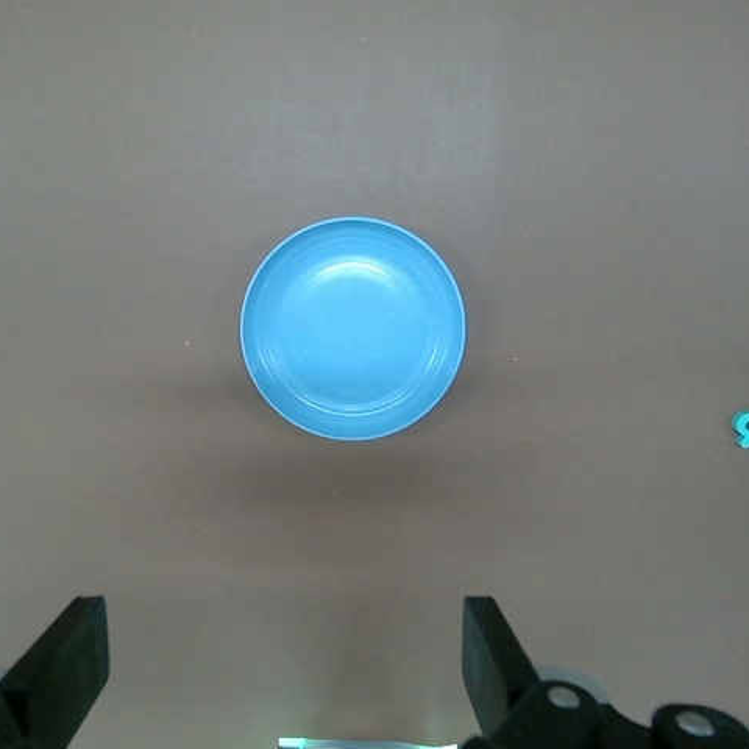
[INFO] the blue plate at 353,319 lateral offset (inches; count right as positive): 1.4
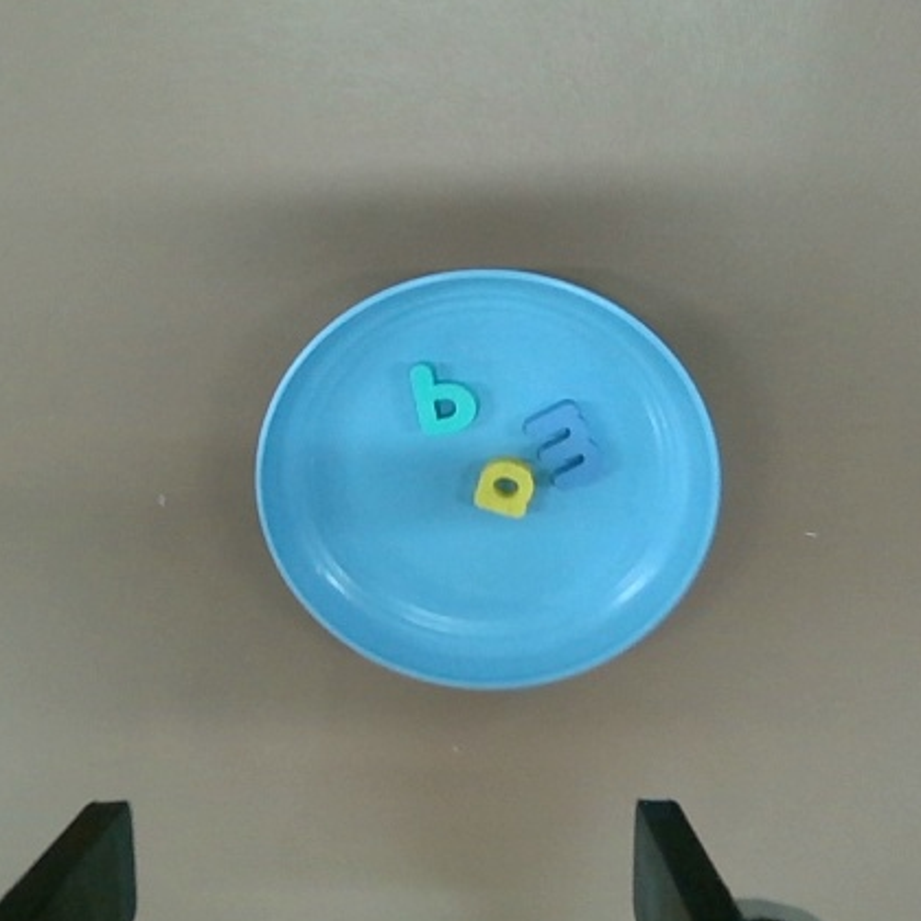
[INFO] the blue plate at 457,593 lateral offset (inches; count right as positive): 0.7
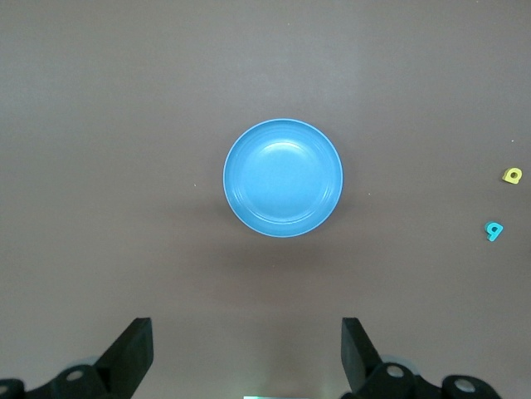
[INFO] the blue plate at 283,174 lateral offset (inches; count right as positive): 1.4
